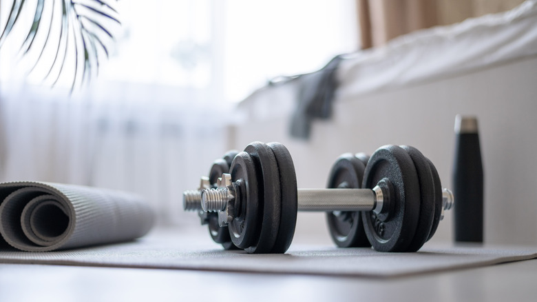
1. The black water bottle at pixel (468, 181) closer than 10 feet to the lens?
yes
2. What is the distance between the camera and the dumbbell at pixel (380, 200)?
Approximately 4.4 feet.
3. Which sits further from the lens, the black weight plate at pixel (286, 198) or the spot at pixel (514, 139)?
The more distant is the spot at pixel (514, 139).
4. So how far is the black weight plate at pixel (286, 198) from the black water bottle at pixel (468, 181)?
They're about 2.2 feet apart.
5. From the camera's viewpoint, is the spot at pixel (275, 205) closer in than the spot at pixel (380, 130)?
yes
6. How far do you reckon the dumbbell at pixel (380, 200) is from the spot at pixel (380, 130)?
Around 2.8 feet.
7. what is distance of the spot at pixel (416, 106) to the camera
About 6.8 feet from the camera.
